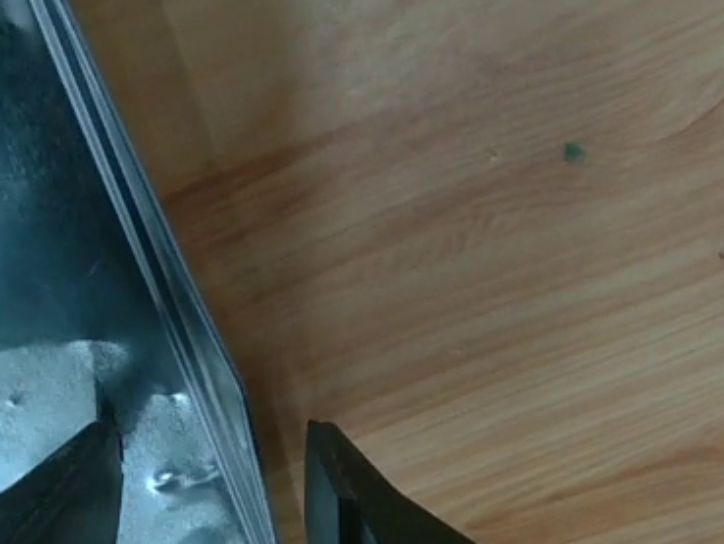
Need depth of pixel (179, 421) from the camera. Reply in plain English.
From where the picture was taken, pixel (179, 421) is about 146 mm away.

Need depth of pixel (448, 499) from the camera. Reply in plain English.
From where the picture was taken, pixel (448, 499) is about 173 mm away.

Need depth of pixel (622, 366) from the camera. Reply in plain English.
From where the picture was taken, pixel (622, 366) is about 164 mm away.

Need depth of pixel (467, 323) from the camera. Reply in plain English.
From where the picture was taken, pixel (467, 323) is about 150 mm away.

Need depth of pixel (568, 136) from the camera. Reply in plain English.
From where the picture was taken, pixel (568, 136) is about 136 mm away.

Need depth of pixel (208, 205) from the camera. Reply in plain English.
From where the picture was taken, pixel (208, 205) is about 128 mm away.

